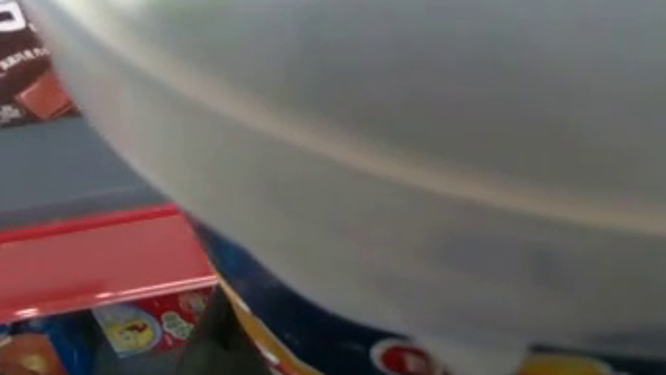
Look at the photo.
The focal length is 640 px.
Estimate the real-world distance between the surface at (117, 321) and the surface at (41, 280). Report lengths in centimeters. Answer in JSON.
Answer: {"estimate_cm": 35.4}
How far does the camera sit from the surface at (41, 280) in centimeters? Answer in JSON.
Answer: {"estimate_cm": 28.0}
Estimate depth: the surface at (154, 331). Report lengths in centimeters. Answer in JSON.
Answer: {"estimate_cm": 62.6}
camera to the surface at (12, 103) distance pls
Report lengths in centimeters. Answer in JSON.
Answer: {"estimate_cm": 30.7}
